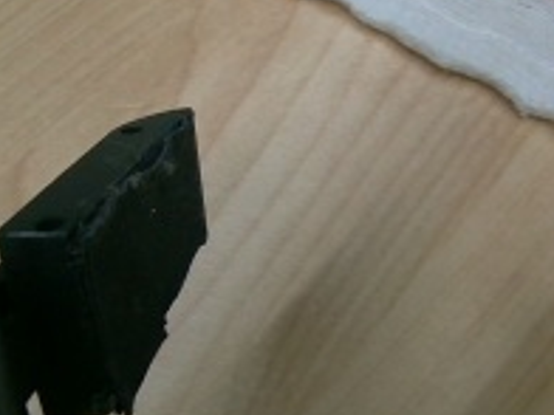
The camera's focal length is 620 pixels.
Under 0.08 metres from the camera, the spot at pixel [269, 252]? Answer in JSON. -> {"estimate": false}
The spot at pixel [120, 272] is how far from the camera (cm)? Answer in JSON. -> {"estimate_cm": 7.9}
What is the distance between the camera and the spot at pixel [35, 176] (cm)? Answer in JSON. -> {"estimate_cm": 14.8}
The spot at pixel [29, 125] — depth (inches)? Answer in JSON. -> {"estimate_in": 6.0}
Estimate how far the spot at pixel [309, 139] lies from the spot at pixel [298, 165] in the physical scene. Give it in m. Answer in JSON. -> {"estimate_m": 0.007}
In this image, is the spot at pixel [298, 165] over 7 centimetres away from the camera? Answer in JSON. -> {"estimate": true}
